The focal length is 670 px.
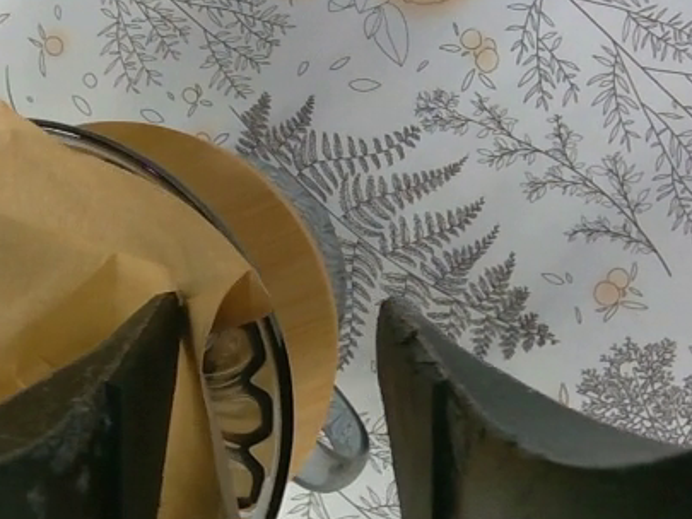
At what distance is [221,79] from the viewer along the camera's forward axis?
275mm

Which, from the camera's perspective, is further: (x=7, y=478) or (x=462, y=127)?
(x=462, y=127)

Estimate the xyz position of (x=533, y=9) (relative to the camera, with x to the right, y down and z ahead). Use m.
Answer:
(0.074, -0.099, 0.268)

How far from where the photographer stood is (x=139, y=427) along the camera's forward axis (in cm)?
11.1

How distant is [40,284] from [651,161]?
23.4cm

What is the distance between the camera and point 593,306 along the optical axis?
28.0cm

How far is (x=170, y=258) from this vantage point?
140mm

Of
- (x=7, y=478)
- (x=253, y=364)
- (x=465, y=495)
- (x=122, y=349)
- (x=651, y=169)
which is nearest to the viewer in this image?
(x=7, y=478)

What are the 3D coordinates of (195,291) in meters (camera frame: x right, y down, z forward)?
(-0.033, 0.007, 0.143)

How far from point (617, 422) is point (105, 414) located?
244mm

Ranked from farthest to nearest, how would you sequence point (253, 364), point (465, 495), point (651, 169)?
point (651, 169) → point (253, 364) → point (465, 495)

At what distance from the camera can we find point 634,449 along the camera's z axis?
70 mm

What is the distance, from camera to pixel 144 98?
27.7cm

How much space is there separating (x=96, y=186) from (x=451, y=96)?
6.87 inches

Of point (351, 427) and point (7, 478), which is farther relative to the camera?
point (351, 427)

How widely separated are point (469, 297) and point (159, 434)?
17.5 cm

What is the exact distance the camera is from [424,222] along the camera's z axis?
0.279 meters

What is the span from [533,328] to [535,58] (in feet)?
0.356

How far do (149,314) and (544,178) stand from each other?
0.635ft

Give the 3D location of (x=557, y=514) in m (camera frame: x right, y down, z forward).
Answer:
(0.018, 0.022, 0.059)

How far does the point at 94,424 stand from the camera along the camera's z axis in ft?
0.283

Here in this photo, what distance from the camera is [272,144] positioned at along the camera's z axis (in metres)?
0.278

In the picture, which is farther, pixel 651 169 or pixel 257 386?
pixel 651 169
